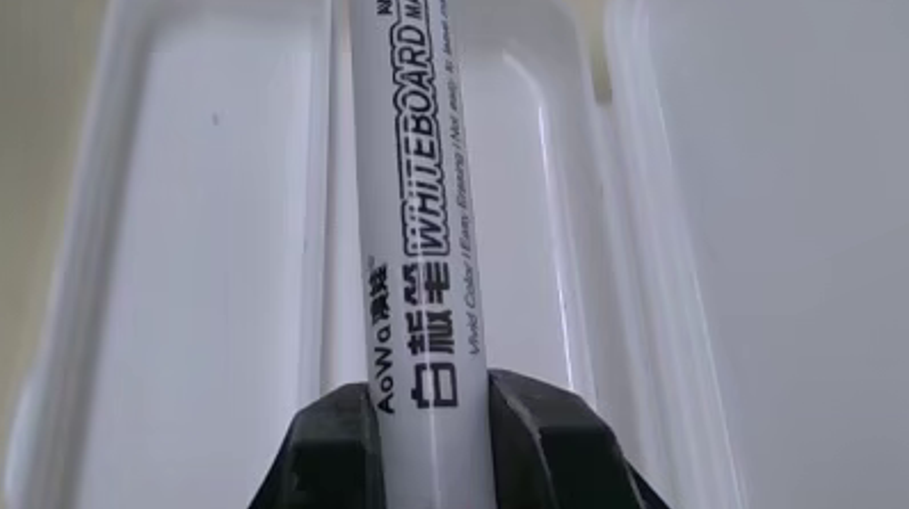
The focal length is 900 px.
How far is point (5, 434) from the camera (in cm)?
15.3
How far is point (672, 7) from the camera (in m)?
0.186
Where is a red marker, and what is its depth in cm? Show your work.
Pixel: (419, 256)
Edges: (367, 352), (484, 344)
Apparent span = √((484 − 367)² + (352 − 344)²) = 117 px
Real span ≈ 1.2 cm
Depth = focal length × real span / apparent span = 900 × 1.2 / 117 = 9.2 cm
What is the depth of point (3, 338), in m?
0.161
